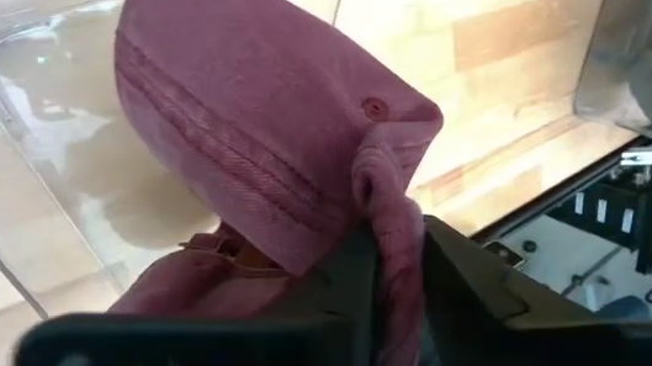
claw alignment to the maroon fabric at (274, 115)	3 centimetres to the left; 3 centimetres up
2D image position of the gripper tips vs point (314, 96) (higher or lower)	lower
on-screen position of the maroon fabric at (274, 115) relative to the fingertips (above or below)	above
